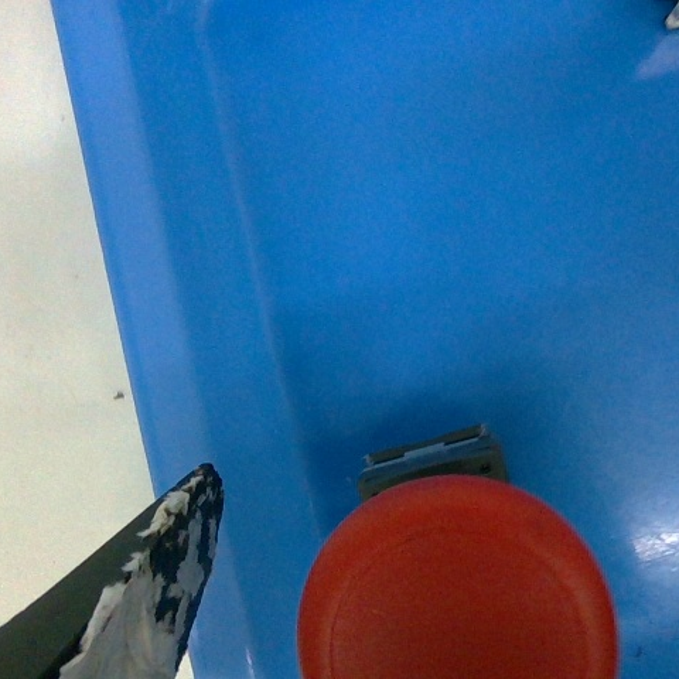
Q: I need the distance between the fingertips and the red button. (Unit: millimetres) No need to be exact. Reply in plain English.
A: 30 mm, roughly.
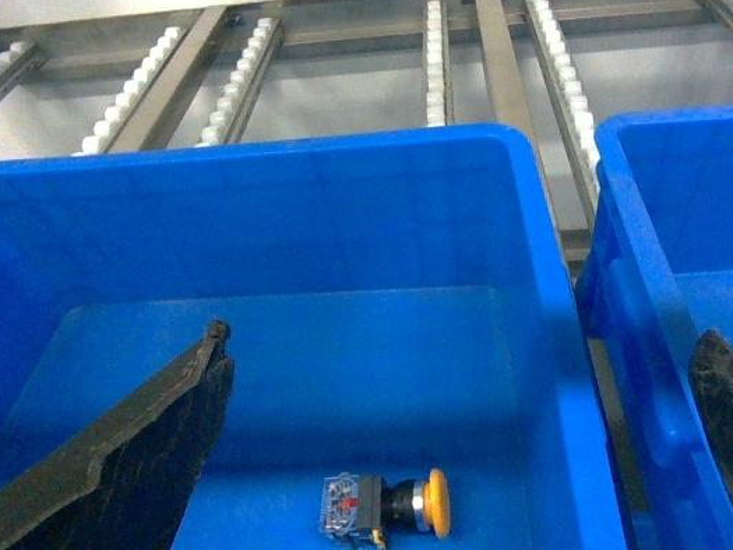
Q: I need the distance between the fingertips and the blue box located at [545, 299]. (Unit: millimetres) No need to be exact. Reply in plain English.
A: 195 mm, roughly.
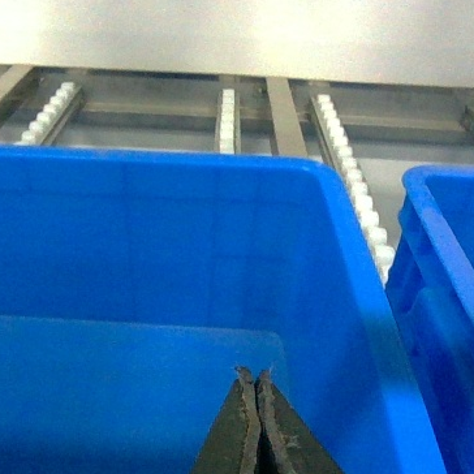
Q: I need the distance between the fingertips and the box located at [65, 232]. (Unit: millimetres) No need to be exact. Reply in plain English.
A: 324 mm, roughly.
